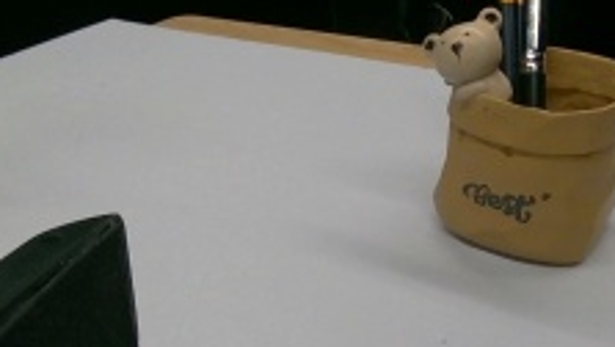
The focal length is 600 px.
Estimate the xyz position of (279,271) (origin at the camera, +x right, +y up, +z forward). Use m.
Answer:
(-0.012, -0.046, 0.282)

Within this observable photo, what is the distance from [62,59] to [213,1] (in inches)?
44.25

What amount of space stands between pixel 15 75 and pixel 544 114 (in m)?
0.497

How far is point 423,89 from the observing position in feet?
1.474

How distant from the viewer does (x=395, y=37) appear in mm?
1724

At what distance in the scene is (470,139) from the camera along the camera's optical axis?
249mm

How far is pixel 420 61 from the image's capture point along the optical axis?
0.551 meters

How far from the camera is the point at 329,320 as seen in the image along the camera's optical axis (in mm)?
248

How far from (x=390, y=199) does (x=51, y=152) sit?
0.243 meters

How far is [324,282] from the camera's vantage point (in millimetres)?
271

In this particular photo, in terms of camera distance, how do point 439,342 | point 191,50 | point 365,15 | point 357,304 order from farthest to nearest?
point 365,15
point 191,50
point 357,304
point 439,342

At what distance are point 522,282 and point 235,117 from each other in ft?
0.842

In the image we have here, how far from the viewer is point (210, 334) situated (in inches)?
9.94

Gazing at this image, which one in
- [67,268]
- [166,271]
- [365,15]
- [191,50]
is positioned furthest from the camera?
[365,15]

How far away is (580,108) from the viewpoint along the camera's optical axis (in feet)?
0.895

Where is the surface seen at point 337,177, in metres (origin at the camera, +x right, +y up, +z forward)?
(0.019, -0.003, 0.352)

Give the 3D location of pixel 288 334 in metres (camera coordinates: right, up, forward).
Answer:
(-0.007, -0.067, 0.246)

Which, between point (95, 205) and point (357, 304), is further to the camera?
point (95, 205)

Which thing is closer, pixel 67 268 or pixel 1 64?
pixel 67 268

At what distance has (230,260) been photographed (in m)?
0.295

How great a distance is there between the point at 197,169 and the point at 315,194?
8.6 cm

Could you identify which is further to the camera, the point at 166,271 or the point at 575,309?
the point at 166,271

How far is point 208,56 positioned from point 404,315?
38.2 centimetres
